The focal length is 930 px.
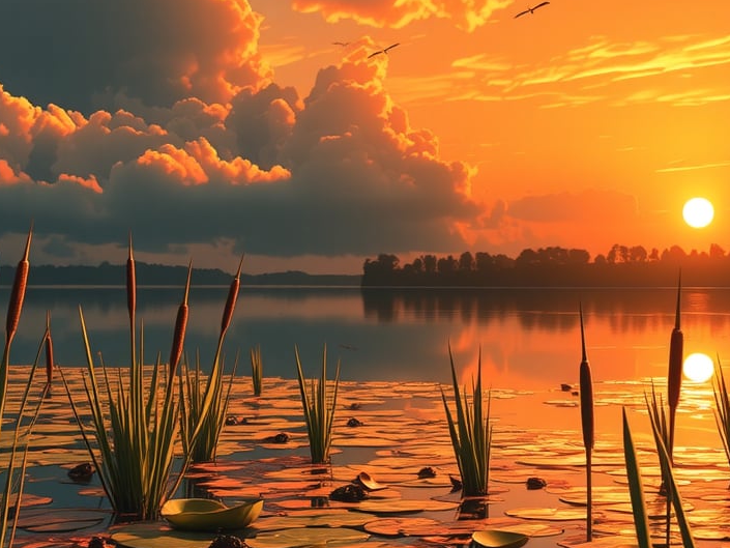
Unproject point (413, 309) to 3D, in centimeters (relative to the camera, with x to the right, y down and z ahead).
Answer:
(338, 246, 6419)

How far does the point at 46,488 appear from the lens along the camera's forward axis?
24.5 ft

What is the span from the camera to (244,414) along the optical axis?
38.7 ft

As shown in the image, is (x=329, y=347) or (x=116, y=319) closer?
(x=329, y=347)

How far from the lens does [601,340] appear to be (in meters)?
31.4

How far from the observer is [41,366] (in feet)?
67.6

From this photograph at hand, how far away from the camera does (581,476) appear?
25.9 feet

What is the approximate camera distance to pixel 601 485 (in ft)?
24.3

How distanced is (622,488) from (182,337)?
3.93 meters

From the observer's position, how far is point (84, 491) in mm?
7296

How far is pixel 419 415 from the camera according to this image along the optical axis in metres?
12.3

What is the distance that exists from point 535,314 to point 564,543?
4757 centimetres

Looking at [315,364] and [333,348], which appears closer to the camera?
[315,364]

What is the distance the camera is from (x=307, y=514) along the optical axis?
20.3ft

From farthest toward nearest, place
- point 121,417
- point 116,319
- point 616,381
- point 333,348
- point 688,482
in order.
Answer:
point 116,319 → point 333,348 → point 616,381 → point 688,482 → point 121,417

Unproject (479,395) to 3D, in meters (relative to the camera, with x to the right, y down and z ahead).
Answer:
(0.82, 0.87, 6.61)

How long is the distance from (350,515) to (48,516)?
206 centimetres

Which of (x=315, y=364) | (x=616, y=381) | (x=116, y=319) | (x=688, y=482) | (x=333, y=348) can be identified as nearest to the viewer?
(x=688, y=482)

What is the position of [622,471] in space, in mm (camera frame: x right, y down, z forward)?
(2256, 1732, 8051)

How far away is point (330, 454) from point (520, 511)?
2924mm

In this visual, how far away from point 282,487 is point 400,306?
64.1 meters

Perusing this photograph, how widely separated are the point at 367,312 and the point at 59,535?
5592cm

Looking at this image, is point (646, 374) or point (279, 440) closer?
point (279, 440)
